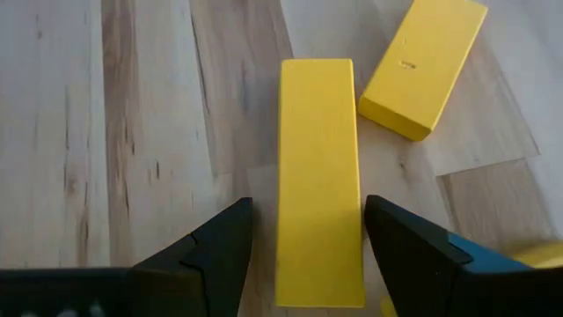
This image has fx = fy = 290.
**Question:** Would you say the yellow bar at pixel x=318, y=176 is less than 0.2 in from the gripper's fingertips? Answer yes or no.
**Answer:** No.

